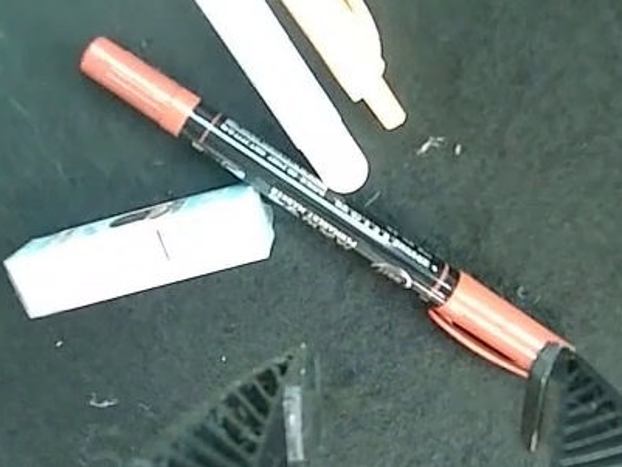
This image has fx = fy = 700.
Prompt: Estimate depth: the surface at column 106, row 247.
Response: The depth is 0.176 m.

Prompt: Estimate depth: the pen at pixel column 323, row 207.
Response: The depth is 0.182 m.

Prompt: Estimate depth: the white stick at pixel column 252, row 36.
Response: The depth is 0.171 m.

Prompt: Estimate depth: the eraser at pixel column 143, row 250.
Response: The depth is 0.175 m.

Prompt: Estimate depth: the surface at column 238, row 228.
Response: The depth is 0.172 m.

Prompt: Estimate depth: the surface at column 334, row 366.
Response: The depth is 0.202 m.

